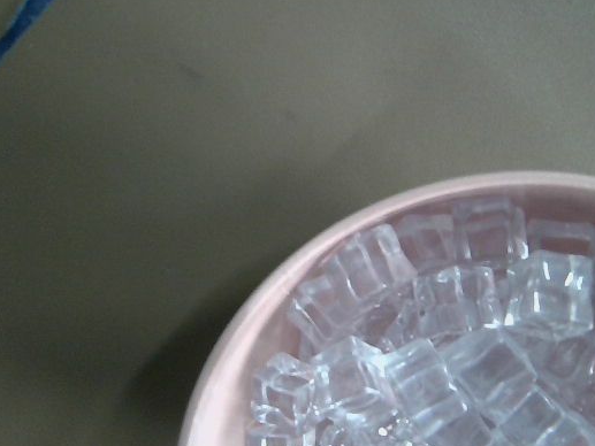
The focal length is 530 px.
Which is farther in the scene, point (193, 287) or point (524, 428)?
point (193, 287)

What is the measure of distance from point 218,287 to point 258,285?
1.9cm

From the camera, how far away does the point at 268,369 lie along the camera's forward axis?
0.206 m

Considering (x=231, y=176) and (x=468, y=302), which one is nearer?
(x=468, y=302)

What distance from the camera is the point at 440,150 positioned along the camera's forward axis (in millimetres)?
238

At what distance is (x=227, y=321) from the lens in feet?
0.833

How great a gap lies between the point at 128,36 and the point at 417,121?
13.5 centimetres

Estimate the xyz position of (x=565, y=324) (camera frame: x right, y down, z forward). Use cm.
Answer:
(8.9, 3.4, 17.3)

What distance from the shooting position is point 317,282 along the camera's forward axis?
19.4cm

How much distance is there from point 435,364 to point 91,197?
0.171 meters

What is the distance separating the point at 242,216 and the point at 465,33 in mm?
129

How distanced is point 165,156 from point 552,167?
6.94 inches

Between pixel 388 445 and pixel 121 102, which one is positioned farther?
pixel 121 102

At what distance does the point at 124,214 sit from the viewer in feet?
0.826

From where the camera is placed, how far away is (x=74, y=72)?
0.809 ft

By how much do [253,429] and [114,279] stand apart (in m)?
0.100

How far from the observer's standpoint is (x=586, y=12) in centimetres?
22.8

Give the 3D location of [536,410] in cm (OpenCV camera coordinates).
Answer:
(8.5, 6.7, 18.3)

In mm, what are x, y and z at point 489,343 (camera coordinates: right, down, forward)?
(65, 41, 177)

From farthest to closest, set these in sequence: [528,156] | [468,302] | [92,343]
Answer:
[92,343] → [528,156] → [468,302]

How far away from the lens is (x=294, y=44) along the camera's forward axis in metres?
0.239

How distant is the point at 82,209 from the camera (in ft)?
0.830

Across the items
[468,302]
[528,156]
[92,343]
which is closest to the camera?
[468,302]
